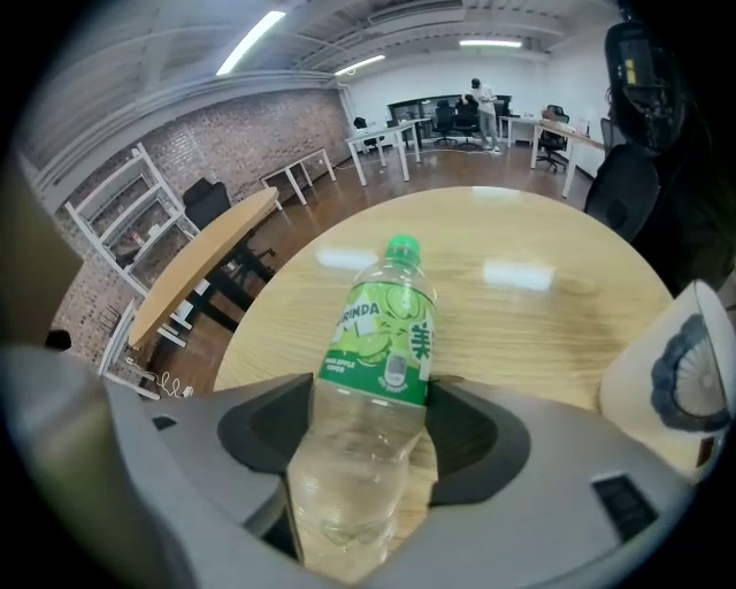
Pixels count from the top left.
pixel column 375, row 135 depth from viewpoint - 6 feet
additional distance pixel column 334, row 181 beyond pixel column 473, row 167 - 4 feet
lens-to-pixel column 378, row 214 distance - 1 foot
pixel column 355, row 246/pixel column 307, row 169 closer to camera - Pixel column 355, row 246
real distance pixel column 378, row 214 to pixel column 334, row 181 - 13 feet
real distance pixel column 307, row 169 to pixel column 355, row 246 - 15 feet
